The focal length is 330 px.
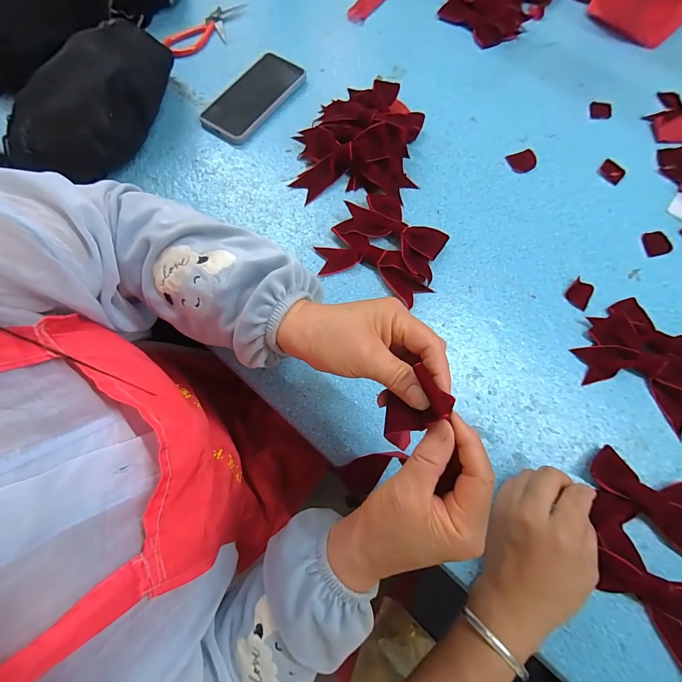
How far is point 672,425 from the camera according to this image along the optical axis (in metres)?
0.356

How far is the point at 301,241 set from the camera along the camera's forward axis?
41.9 cm

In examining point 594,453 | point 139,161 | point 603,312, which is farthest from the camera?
point 139,161

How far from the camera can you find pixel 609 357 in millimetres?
371

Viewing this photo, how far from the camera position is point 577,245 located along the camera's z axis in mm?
424

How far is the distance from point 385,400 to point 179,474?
0.157 metres

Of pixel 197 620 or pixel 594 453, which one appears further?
pixel 594 453

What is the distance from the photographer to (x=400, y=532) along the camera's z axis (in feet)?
0.673

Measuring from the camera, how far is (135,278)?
0.275 meters

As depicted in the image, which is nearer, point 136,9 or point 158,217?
point 158,217

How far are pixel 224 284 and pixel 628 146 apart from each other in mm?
599

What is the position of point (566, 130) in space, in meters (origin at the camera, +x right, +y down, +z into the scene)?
(0.330, -0.307, 0.484)

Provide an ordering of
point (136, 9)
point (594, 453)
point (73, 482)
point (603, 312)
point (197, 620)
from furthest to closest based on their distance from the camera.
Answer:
point (136, 9), point (603, 312), point (594, 453), point (197, 620), point (73, 482)

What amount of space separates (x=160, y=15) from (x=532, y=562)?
2.917ft

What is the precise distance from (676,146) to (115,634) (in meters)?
0.796

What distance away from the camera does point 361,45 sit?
0.532 meters

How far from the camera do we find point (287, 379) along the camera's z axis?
0.365m

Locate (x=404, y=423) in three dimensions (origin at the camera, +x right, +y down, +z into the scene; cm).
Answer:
(4.5, 5.8, 23.1)

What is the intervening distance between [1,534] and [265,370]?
23.2cm

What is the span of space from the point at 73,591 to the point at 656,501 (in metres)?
0.469

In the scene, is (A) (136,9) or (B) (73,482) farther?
(A) (136,9)

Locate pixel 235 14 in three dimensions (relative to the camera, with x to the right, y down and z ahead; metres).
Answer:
(-0.174, -0.542, 0.551)

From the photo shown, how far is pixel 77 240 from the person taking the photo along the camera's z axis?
24.8 cm
